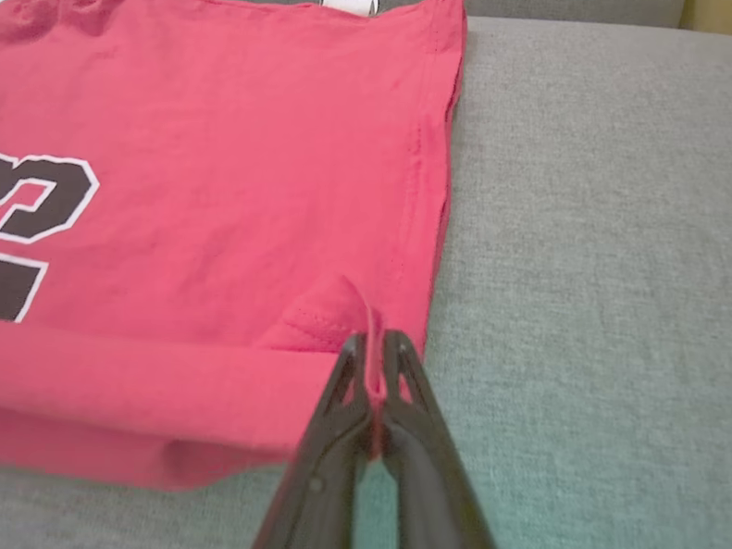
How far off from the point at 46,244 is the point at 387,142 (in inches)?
5.37

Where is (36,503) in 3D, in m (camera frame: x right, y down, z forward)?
(-0.100, 0.069, 0.131)

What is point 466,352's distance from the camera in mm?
149

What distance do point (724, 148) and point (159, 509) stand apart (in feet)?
0.84

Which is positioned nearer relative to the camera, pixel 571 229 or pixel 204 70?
pixel 571 229

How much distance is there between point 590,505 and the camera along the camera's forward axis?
12.6 cm

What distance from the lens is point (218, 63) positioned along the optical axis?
23.2cm

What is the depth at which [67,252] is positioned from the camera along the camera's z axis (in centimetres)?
16.7

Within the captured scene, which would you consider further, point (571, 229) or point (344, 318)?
point (571, 229)

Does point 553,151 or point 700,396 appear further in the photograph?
point 553,151

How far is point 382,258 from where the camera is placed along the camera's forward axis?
162 millimetres

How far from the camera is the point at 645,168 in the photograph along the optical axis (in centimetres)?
18.7

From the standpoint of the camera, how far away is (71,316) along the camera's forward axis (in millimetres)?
155

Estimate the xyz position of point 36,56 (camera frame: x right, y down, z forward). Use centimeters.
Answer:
(-17.3, -11.5, 24.5)

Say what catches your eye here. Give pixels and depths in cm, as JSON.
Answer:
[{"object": "garment", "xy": [149, 180], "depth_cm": 18.6}]

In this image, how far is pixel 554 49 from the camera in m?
0.24

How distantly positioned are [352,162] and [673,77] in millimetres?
167

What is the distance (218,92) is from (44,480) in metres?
0.17
